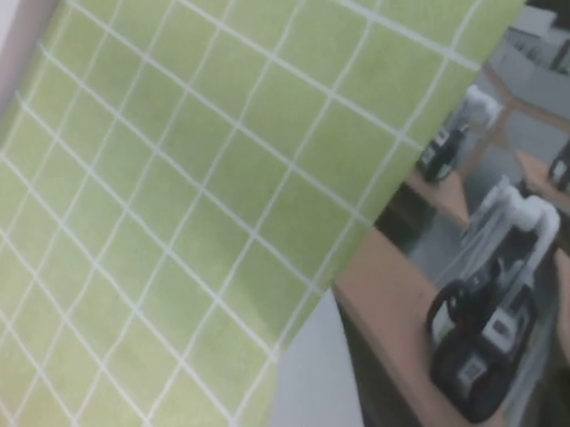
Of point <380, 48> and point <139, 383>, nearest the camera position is point <380, 48>.
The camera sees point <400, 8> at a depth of 36.0 cm.
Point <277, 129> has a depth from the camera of 39.7 cm.
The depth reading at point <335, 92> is 37.7 cm.
